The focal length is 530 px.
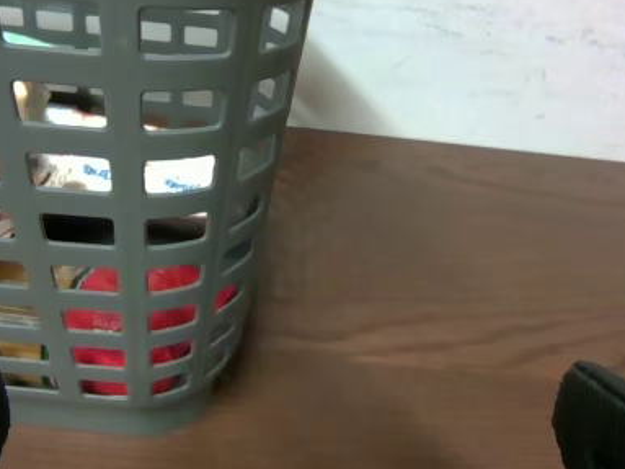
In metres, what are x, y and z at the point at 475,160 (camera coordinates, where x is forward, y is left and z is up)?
(0.606, -0.182, 0.083)

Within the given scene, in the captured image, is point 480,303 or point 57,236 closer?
point 57,236

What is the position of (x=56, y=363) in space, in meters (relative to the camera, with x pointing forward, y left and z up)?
(0.216, 0.107, -0.054)

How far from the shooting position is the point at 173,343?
22.7 centimetres

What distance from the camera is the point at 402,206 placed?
50.1 cm

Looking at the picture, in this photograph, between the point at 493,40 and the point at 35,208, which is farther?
the point at 493,40

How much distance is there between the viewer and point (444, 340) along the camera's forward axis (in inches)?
14.17

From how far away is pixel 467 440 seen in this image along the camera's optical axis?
29.8 cm

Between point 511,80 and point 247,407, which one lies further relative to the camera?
point 511,80

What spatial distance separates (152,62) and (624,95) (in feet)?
2.04

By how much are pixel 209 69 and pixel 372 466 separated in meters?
0.22

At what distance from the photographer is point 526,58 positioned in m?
0.58

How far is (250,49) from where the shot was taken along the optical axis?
147 mm

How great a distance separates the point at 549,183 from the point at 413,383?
350 millimetres

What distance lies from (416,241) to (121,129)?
1.119 feet

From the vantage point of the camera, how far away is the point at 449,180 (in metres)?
0.56

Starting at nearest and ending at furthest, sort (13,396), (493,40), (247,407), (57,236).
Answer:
(13,396) < (57,236) < (247,407) < (493,40)

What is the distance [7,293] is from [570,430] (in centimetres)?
18.4

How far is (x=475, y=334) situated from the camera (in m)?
0.37

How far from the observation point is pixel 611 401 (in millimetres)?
77

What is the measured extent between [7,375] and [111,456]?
6.4cm

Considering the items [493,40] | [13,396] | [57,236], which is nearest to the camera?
[13,396]

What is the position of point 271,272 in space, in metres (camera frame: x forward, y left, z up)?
(0.394, 0.031, -0.028)
